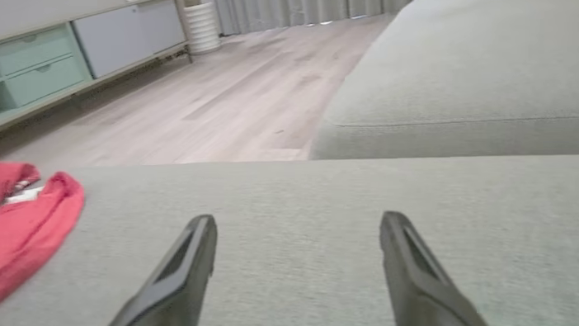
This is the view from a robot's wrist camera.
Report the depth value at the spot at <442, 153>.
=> 19.8 in
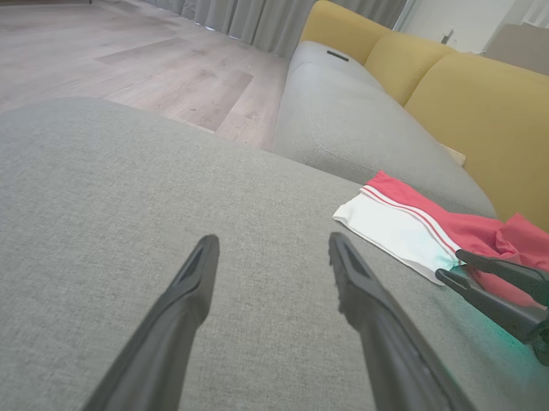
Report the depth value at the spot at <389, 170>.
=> 24.9 in
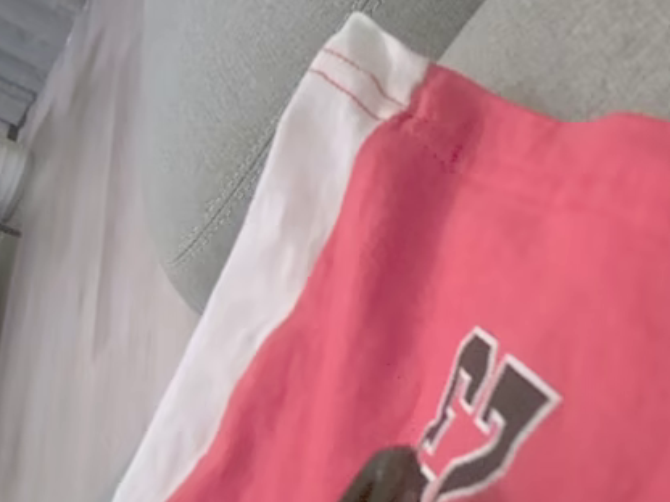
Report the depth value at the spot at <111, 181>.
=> 90.6 in
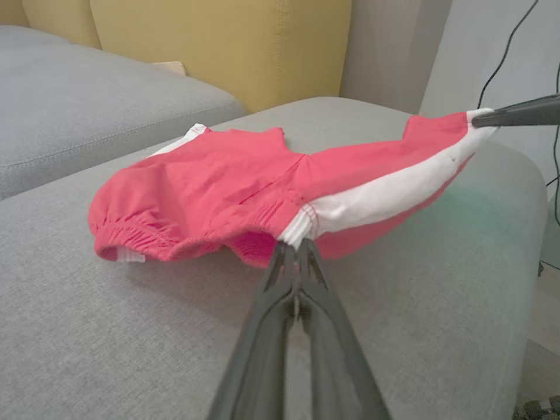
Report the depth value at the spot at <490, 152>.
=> 18.2 in
